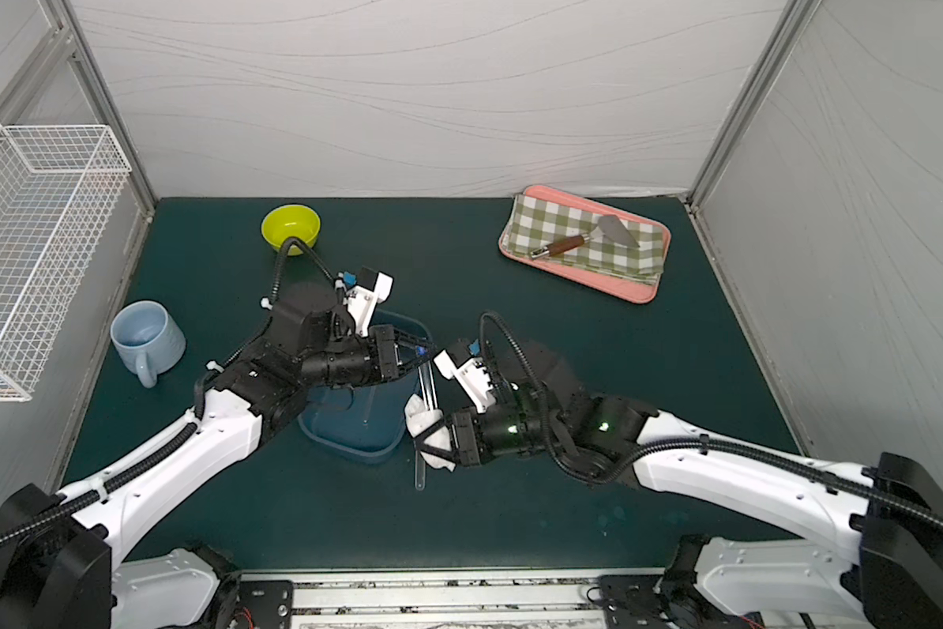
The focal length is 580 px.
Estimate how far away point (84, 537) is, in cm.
42.7
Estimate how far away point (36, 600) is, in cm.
40.4
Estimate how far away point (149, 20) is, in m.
0.957
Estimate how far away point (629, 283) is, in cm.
110.2
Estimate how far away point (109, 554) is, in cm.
41.1
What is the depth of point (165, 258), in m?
1.152
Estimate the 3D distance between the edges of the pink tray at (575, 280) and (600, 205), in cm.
18.5
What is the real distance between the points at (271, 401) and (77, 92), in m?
0.753
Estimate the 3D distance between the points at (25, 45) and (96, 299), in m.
0.456
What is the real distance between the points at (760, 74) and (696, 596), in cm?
84.9
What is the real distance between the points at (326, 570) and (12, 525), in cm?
49.9
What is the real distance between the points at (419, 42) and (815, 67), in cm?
64.3
